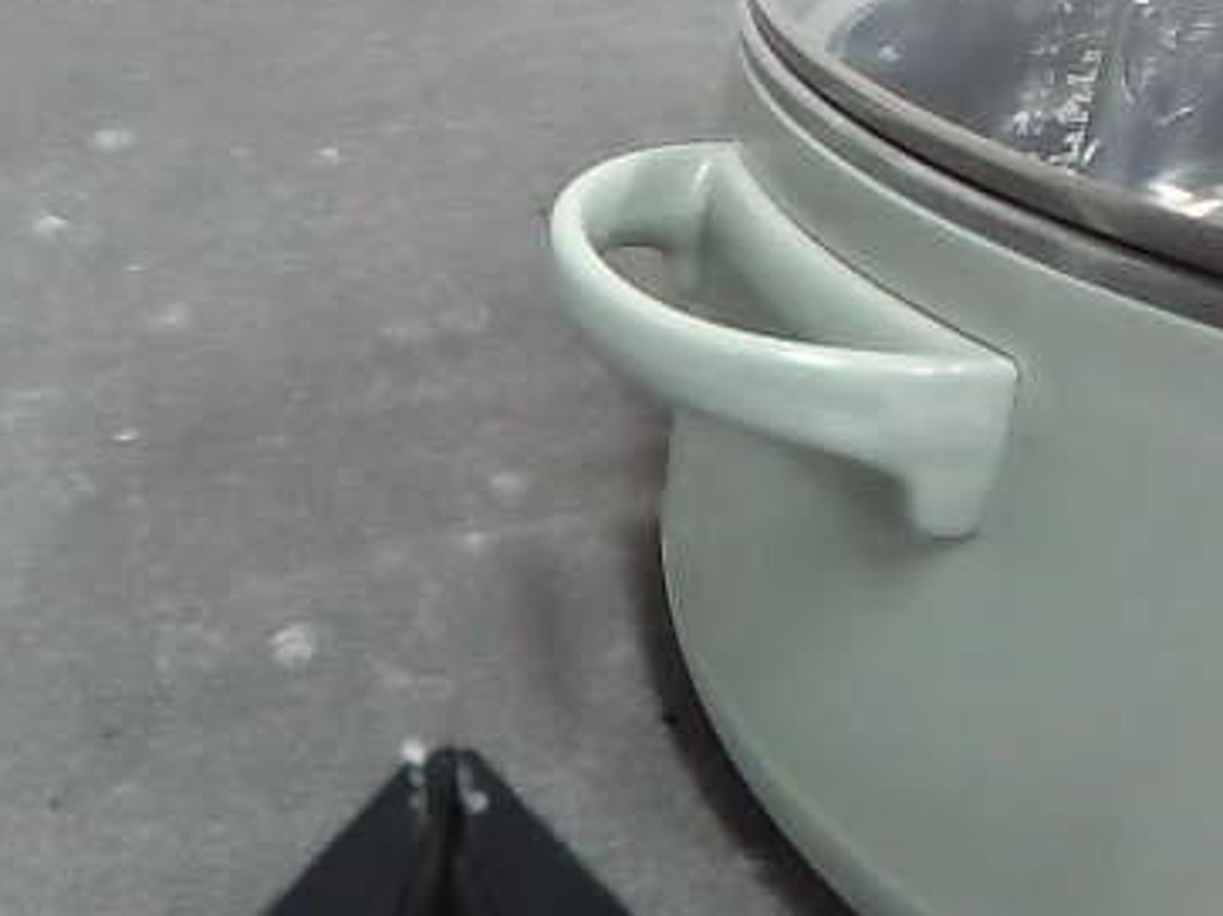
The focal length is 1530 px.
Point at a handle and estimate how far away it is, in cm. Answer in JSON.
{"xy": [917, 407], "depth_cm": 17.9}
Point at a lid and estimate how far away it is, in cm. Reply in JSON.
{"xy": [1187, 18], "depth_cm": 31.6}
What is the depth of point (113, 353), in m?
0.42
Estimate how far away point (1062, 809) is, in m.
0.20
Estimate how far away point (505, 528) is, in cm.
35.2
